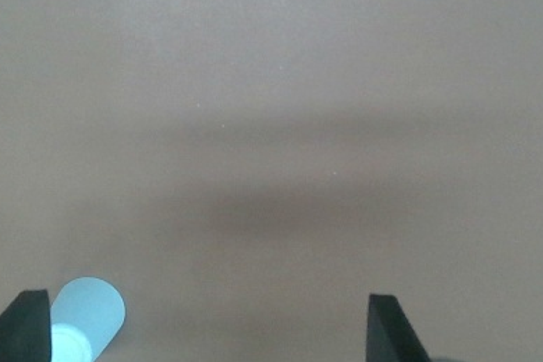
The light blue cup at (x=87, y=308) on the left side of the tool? yes
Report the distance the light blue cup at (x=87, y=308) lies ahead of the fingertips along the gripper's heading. That'd be 35 cm.
